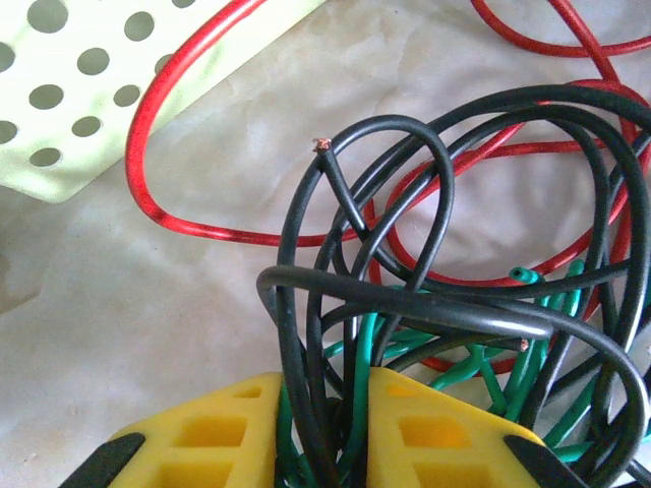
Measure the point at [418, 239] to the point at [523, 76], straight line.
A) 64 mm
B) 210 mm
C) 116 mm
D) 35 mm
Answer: A) 64 mm
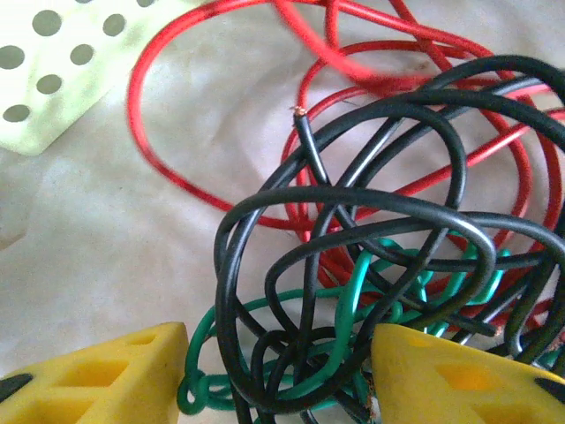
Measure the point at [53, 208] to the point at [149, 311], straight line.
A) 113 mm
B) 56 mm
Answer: B) 56 mm
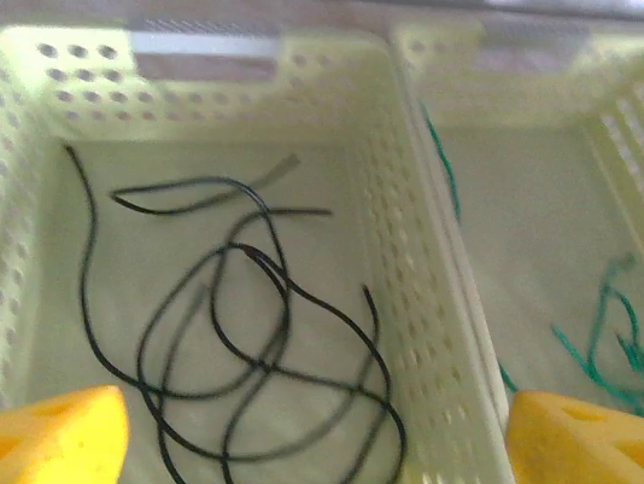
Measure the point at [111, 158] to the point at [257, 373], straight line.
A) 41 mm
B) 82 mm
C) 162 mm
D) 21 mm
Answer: C) 162 mm
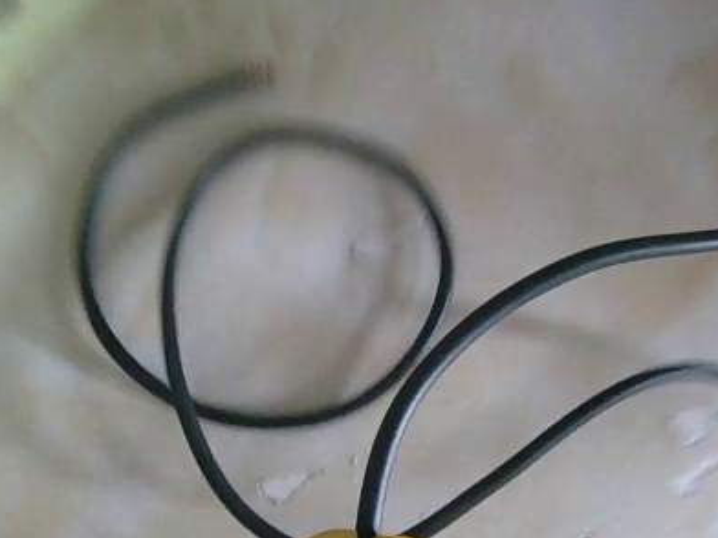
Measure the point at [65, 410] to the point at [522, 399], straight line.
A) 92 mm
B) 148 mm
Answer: A) 92 mm
